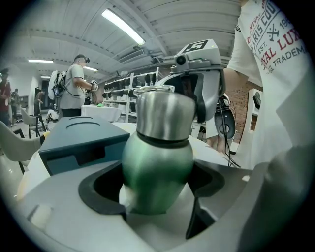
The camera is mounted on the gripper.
Prompt: Kindly provide the distance between the point at (96, 137) and the point at (133, 70). Measure in cm. Round it.
Response: Around 398cm

Prompt: For the point at (133, 70) and the point at (90, 152), whose distance to the camera is larger?
Response: The point at (133, 70)

Prompt: Which is closer: the point at (92, 141), the point at (124, 139)?
Response: The point at (92, 141)

Prompt: How far would I have to move to get from the point at (124, 139) to the point at (90, 152) in a straight line (cm)? Round it.
Response: Around 7cm

Prompt: What distance is there between the point at (91, 152) and the point at (92, 141) (cm)? Round it.
Response: Around 2cm

Prompt: From this vantage point, how far off is the point at (91, 152) (cm)? Round it.
Response: Around 10cm

